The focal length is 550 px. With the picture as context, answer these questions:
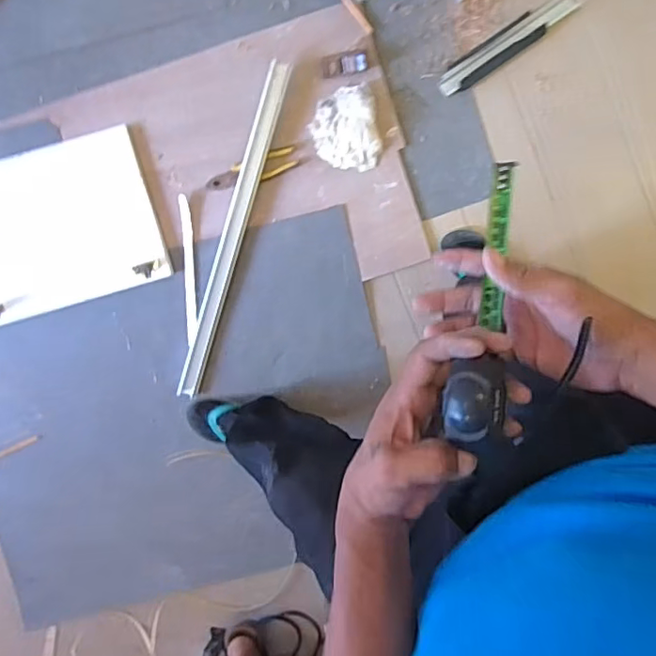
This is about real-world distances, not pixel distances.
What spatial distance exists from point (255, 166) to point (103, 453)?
2.511 feet

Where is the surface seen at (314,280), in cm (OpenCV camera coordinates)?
(-3.0, -11.2, 121.8)

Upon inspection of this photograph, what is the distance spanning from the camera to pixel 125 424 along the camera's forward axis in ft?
4.40

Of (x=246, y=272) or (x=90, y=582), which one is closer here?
(x=246, y=272)

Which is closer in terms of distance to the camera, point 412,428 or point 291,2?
point 412,428

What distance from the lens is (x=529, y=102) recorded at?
3.740 ft

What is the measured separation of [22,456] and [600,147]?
148.9 centimetres

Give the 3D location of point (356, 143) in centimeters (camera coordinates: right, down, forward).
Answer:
(6.2, -40.3, 113.8)

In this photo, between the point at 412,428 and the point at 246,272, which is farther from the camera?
the point at 246,272

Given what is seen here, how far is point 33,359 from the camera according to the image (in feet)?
4.09

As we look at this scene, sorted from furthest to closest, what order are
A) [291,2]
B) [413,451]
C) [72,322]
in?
[72,322] → [291,2] → [413,451]

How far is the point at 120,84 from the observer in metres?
1.12

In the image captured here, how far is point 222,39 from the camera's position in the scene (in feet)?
3.61

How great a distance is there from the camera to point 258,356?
1.26 metres

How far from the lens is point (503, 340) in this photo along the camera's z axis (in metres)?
0.41

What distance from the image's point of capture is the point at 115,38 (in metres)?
1.10

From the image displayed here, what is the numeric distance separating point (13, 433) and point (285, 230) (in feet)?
2.52

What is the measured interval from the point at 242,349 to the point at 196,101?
0.56 m

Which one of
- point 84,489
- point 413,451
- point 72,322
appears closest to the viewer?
point 413,451

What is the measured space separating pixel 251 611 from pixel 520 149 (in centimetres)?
123.9

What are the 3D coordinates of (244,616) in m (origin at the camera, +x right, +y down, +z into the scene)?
(-0.196, 0.660, 1.430)

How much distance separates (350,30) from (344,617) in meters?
1.07

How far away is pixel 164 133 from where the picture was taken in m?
1.14
